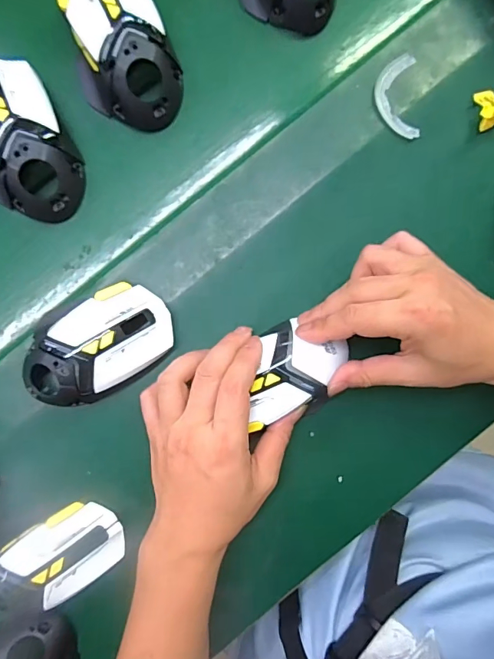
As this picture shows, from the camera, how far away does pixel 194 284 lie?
346mm

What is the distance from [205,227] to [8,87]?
0.558 ft

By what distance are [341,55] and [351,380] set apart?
0.864ft

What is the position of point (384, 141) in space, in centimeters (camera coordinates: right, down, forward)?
(11.2, -15.1, 35.7)

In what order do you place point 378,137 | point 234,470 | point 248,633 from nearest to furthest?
1. point 234,470
2. point 378,137
3. point 248,633

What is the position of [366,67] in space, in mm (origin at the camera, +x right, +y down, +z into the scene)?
(96, -209, 357)

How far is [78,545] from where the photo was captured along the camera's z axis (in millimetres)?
317

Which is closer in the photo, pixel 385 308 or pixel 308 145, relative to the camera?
pixel 385 308

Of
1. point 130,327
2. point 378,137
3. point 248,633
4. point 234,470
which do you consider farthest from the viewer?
point 248,633

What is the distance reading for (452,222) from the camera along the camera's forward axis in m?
0.360

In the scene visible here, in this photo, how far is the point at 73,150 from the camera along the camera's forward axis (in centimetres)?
34.0

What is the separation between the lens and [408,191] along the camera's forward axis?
36.2 centimetres

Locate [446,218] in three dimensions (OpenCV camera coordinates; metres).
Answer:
(0.165, -0.091, 0.360)

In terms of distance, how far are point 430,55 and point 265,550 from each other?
1.402 ft

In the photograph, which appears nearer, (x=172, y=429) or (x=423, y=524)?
(x=172, y=429)

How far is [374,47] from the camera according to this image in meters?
0.360

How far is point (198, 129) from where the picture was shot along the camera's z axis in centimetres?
36.5

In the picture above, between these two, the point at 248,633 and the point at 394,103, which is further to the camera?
the point at 248,633

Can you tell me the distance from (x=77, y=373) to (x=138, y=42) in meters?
0.243

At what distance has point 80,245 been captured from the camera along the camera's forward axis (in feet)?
1.152

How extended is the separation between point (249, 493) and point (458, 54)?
38.5cm

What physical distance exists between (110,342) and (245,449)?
123mm

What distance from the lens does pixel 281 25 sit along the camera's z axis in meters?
0.360
